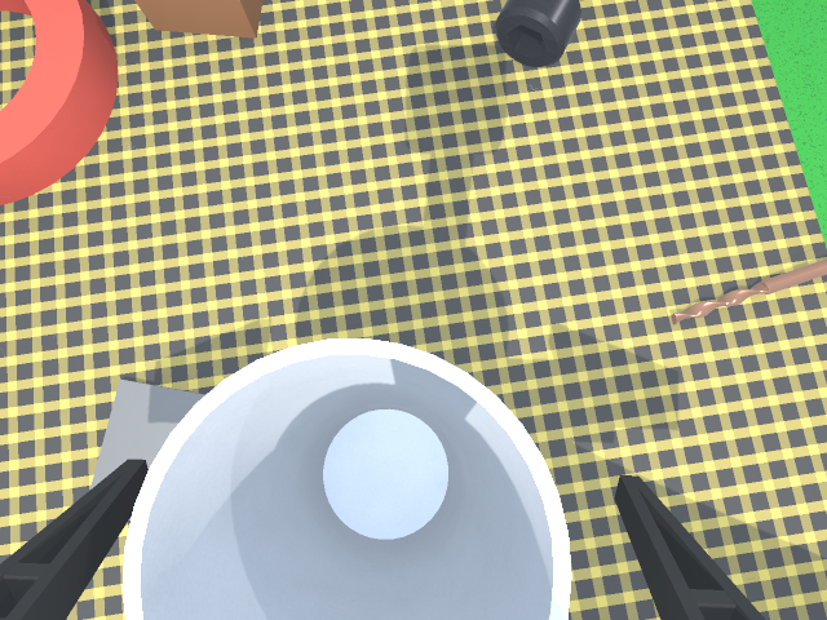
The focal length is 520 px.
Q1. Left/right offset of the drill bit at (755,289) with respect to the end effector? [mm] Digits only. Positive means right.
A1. +139

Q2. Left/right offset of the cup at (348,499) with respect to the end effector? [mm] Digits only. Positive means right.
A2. -19

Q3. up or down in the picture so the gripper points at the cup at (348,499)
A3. down

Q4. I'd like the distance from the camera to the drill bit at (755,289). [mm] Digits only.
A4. 206

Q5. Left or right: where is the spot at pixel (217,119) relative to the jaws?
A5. left

